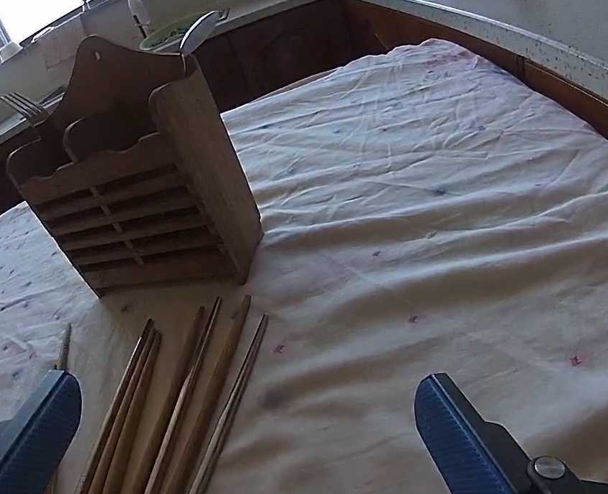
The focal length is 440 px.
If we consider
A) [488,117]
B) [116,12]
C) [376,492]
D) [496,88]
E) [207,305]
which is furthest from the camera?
[116,12]

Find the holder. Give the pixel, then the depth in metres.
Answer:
[142, 203], 0.270 metres

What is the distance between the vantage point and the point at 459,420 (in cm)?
9.2

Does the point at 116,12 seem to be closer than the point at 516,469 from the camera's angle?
No

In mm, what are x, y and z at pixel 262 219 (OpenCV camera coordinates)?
(-32, -21, 348)

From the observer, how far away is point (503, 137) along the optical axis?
33.8 centimetres

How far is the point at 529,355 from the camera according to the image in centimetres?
18.8

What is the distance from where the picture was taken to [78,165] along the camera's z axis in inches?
10.00

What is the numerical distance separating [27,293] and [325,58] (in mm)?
1150

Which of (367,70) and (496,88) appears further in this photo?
(367,70)

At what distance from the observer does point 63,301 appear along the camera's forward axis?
13.80 inches

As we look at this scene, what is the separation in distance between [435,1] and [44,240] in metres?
0.65

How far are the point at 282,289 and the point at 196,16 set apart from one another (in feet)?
4.83

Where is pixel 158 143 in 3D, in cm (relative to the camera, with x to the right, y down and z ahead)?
(-8.1, -5.9, 23.7)

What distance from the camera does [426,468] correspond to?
0.537 ft

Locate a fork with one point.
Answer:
[27, 107]

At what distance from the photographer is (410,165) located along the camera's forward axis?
0.35m

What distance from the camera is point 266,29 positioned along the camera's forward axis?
121.0cm

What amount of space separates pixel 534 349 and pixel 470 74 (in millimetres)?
372
